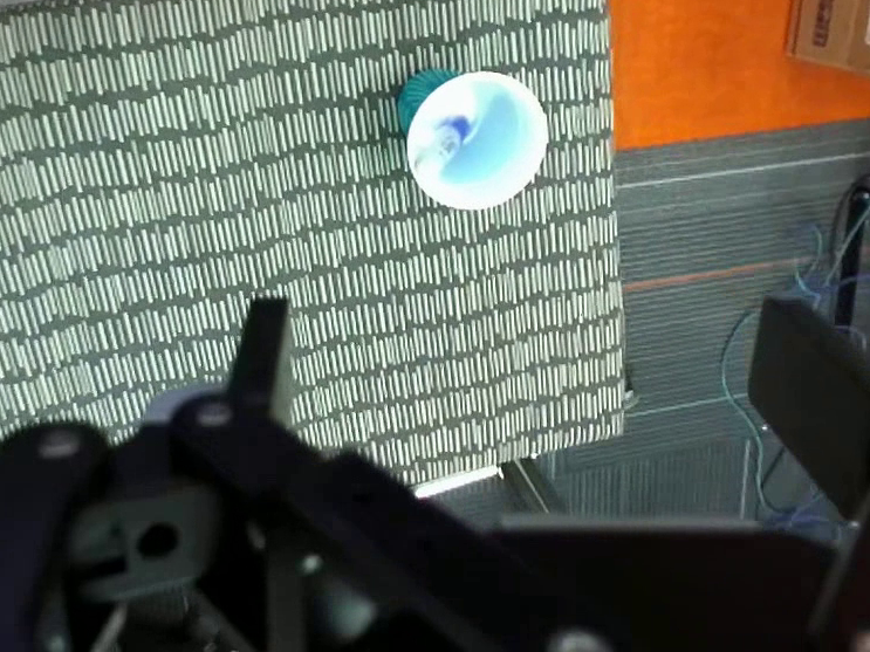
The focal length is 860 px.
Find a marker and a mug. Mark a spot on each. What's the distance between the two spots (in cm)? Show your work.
Marker: at (442, 144), depth ≈ 62.3 cm
Mug: at (509, 150), depth ≈ 60.3 cm
Gap across the image ≈ 4.6 cm
Depth gap = 62.3 - 60.3 = 2.0 cm
Distance = sqrt(gap across the image^2 + depth gap^2) = sqrt(4.6^2 + 2.0^2) = 5.0 cm
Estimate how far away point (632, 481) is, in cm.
160.7
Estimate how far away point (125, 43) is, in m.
0.63
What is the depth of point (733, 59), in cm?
126.0
